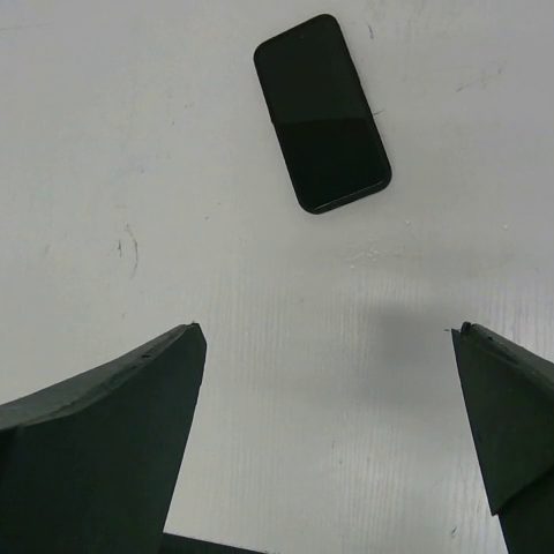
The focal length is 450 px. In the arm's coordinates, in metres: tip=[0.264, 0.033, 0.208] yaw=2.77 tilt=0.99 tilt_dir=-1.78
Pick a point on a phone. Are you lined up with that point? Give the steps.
Phone: pixel (335, 156)
Spot straight below the gripper: (391, 326)
Gap right in the image ≈ -0.041 m
Gap up in the image ≈ 0.130 m
Image right, in the arm's axes = (cos(yaw), sin(yaw)) = (cos(2.77), sin(2.77)) = (-0.932, 0.363)
Image up, in the arm's axes = (-sin(yaw), cos(yaw)) = (-0.363, -0.932)
Move = gap right * image right + gap up * image up = -0.041 * (-0.932, 0.363) + 0.130 * (-0.363, -0.932) = (-0.009, -0.136) m
Target = tip + move = (0.264, 0.033) + (-0.009, -0.136) = (0.255, -0.103) m
Length of the move = sqrt((-0.009)^2 + (-0.136)^2) = 0.136 m
Lined up (within 0.02 m)? 0.136 >= 0.02, so no
